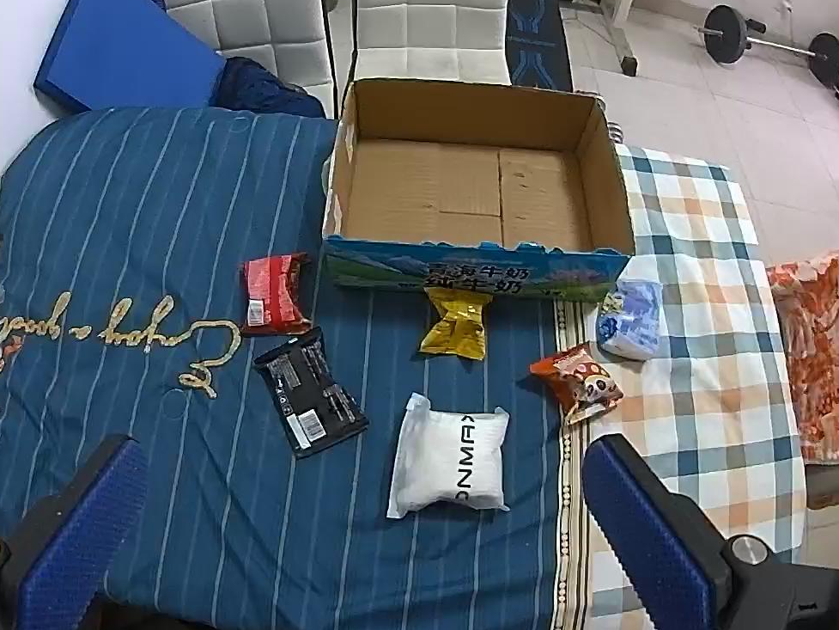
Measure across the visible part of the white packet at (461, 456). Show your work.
Physical size ≈ 10.6 cm
Edges: (395, 455), (502, 457)
Apparent size = √((502 − 395)² + (457 − 455)²) = 107 px
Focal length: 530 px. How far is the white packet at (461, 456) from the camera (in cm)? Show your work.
Distance from the camera = focal length × physical size / apparent size = 530 × 10.6 / 107 = 52.5 cm
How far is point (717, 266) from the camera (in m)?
0.615
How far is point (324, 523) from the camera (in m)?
0.502
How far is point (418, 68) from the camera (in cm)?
127.5
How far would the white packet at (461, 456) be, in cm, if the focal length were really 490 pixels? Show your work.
Distance from the camera = focal length × physical size / apparent size = 490 × 10.6 / 107 = 48.5 cm
